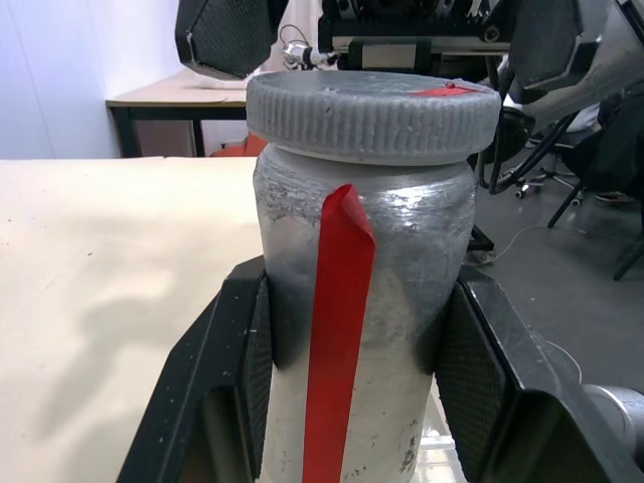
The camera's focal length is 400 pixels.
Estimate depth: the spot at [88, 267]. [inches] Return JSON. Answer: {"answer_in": 16}
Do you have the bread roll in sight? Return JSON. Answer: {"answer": false}
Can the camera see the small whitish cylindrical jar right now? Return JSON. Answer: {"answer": true}
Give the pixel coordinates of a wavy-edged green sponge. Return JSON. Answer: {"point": null}
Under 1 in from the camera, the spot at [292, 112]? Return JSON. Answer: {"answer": false}
